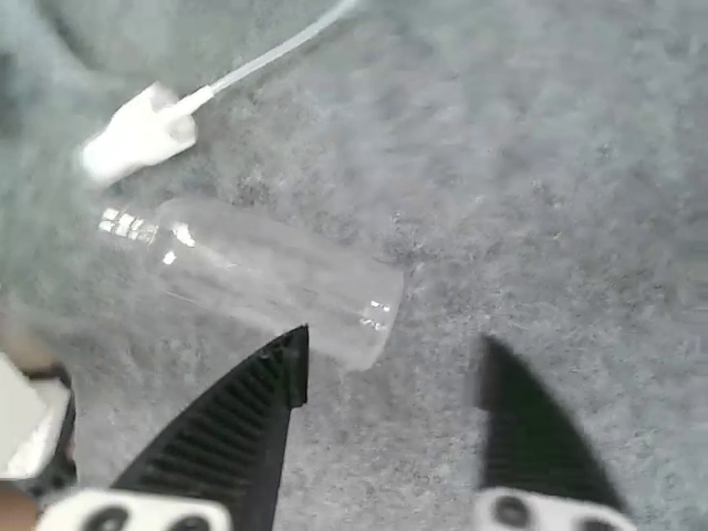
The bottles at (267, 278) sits 9 inches from the camera.
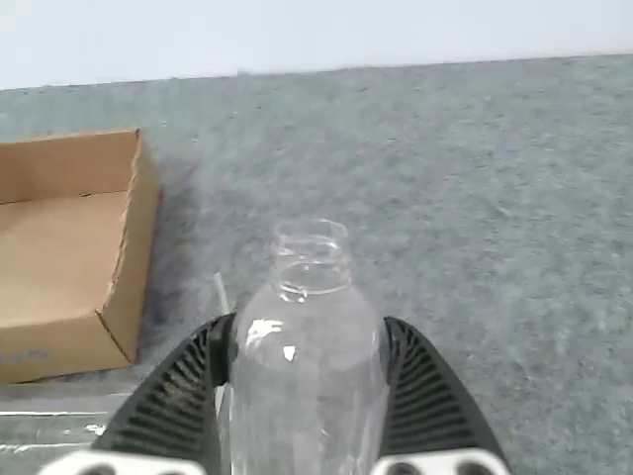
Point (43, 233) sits 14 inches from the camera.
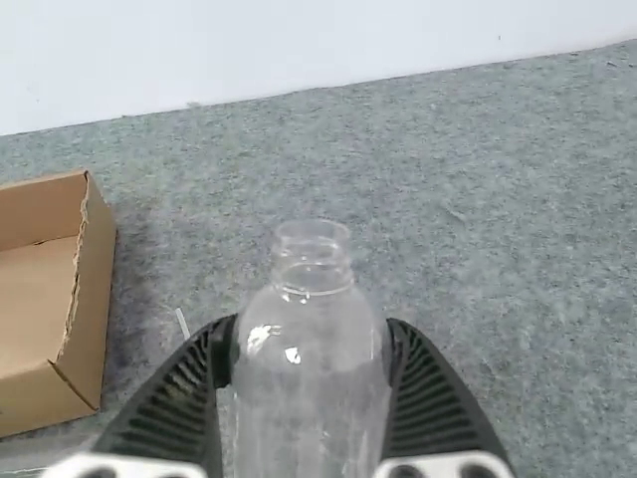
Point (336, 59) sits 19 inches from the camera.
